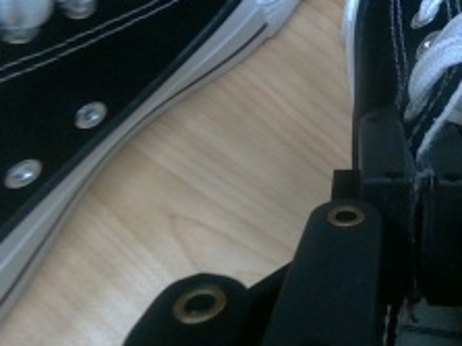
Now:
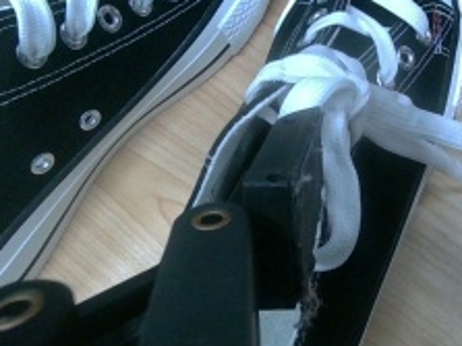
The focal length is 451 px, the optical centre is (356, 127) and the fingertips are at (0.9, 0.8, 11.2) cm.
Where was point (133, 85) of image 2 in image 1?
[149, 71]
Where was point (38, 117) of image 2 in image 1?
[19, 111]
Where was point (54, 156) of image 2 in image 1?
[41, 163]
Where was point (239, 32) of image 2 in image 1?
[280, 9]
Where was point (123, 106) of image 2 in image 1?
[134, 98]
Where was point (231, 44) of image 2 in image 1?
[268, 24]
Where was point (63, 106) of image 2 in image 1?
[55, 97]
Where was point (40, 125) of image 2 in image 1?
[22, 122]
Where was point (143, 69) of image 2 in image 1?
[163, 50]
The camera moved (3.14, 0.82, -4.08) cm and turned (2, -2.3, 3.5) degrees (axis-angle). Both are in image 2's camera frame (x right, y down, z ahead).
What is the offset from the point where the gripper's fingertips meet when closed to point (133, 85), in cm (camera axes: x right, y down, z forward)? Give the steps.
Same point in image 1: (149, 71)
Lens distortion: small
Without the rotation = (149, 71) rotated by (-2, 2.3, -3.5) degrees = (169, 100)
Disparity in x = 169 - 133 = 36 px
Pixels from centre = 169 - 356 = -187 px
Depth = (focal length * move right - pixels from centre * move ahead) / disparity = (451 * 3.14 - (-187) * (-4.08)) / 36 = (1416.14 - 762.96) / 36 = 653.18 / 36 = 18.1 cm
Right of the camera = (x - centre x) * depth / focal length = (133 - 356) * 18.1 / 451 = -8.9 cm
Down from the camera = (y - centre y) * depth / focal length = (85 - 127) * 18.1 / 451 = -1.7 cm
Offset = (right, down, depth) - fingertips = (-8.9, -1.7, 18.1) - (0.9, 0.8, 11.2) = (-9.8, -2.5, 6.9) cm
Is that point where the fingertips would close? no
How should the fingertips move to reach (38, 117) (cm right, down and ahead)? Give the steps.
Same point in image 1: (19, 111)
Lens distortion: small
Without the rotation = (19, 111) rotated by (-2, 2.3, -3.5) degrees = (46, 146)
Disparity in y = 146 - 117 = 29 px
Pixels from centre = 146 - 127 = 19 px
Depth = (focal length * move down - pixels from centre * move ahead) / disparity = (451 * 0.82 - 19 * (-4.08)) / 29 = (369.82 - (-77.52)) / 29 = 447.34 / 29 = 15.4 cm
Right of the camera: about -11.0 cm
Down from the camera: about -0.4 cm
Offset = (right, down, depth) - fingertips = (-11.0, -0.4, 15.4) - (0.9, 0.8, 11.2) = (-11.9, -1.2, 4.2) cm
Is that point where the fingertips would close? no
